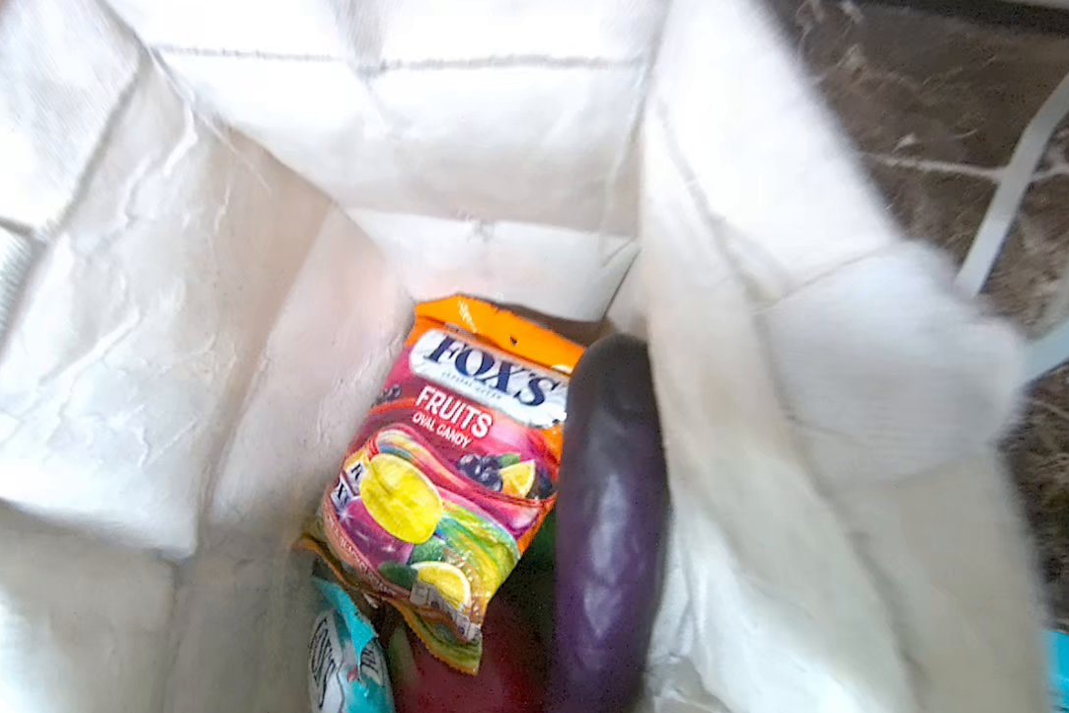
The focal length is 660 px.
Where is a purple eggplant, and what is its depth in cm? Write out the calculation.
Pixel: (611, 490)
Endpoints: (556, 584), (658, 594)
Size in the image = √((658 - 556)² + (594 - 584)²) = 102 px
Real size ≈ 4.1 cm
Distance = focal length × real size / size in the image = 660 × 4.1 / 102 = 26.5 cm
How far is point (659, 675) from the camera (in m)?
0.259
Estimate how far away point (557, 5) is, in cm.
14.1
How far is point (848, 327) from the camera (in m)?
0.121
